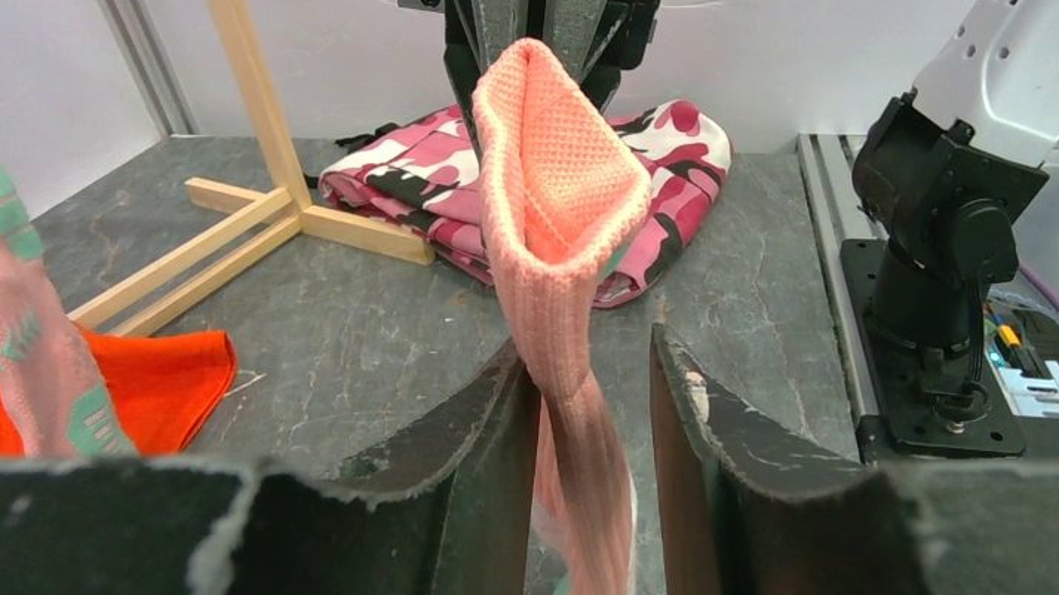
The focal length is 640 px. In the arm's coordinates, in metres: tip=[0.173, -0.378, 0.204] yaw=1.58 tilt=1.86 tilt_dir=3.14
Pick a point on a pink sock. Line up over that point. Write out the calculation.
Pink sock: pixel (58, 405)
Going straight down, the gripper lands at: (595, 340)
Gap right in the image ≈ -0.222 m
Gap up in the image ≈ 0.066 m (as if seen from straight overhead; perspective puts the point's pixel below the landing spot)
Image right, in the arm's axes = (cos(yaw), sin(yaw)) = (cos(1.58), sin(1.58)) = (-0.009, 1.000)
Image up, in the arm's axes = (-sin(yaw), cos(yaw)) = (-1.000, -0.009)
Move = gap right × image right + gap up × image up = -0.222 × (-0.009, 1.000) + 0.066 × (-1.000, -0.009) = (-0.064, -0.223) m
New position = tip + move = (0.173, -0.378) + (-0.064, -0.223) = (0.109, -0.601) m
Length of the move = √((-0.064)² + (-0.223)²) = 0.232 m
Lined up before moving (within 0.02 m)? 0.232 ≥ 0.02, so no
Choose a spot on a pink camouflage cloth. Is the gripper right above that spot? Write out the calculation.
Pink camouflage cloth: pixel (402, 183)
Going straight down, the gripper lands at: (595, 340)
Gap right in the image ≈ -0.167 m
Gap up in the image ≈ 0.350 m
Image right, in the arm's axes = (cos(yaw), sin(yaw)) = (cos(1.58), sin(1.58)) = (-0.009, 1.000)
Image up, in the arm's axes = (-sin(yaw), cos(yaw)) = (-1.000, -0.009)
Move = gap right × image right + gap up × image up = -0.167 × (-0.009, 1.000) + 0.350 × (-1.000, -0.009) = (-0.348, -0.170) m
New position = tip + move = (0.173, -0.378) + (-0.348, -0.170) = (-0.175, -0.548) m
Length of the move = √((-0.348)² + (-0.170)²) = 0.387 m
Lined up (within 0.02 m)? 0.387 ≥ 0.02, so no
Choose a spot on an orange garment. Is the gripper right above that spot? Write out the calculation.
Orange garment: pixel (166, 373)
Going straight down, the gripper lands at: (595, 340)
Gap right in the image ≈ -0.275 m
Gap up in the image ≈ 0.172 m (as if seen from straight overhead; perspective puts the point's pixel below the landing spot)
Image right, in the arm's axes = (cos(yaw), sin(yaw)) = (cos(1.58), sin(1.58)) = (-0.009, 1.000)
Image up, in the arm's axes = (-sin(yaw), cos(yaw)) = (-1.000, -0.009)
Move = gap right × image right + gap up × image up = -0.275 × (-0.009, 1.000) + 0.172 × (-1.000, -0.009) = (-0.170, -0.277) m
New position = tip + move = (0.173, -0.378) + (-0.170, -0.277) = (0.003, -0.655) m
Length of the move = √((-0.170)² + (-0.277)²) = 0.325 m
Lined up (within 0.02 m)? 0.325 ≥ 0.02, so no
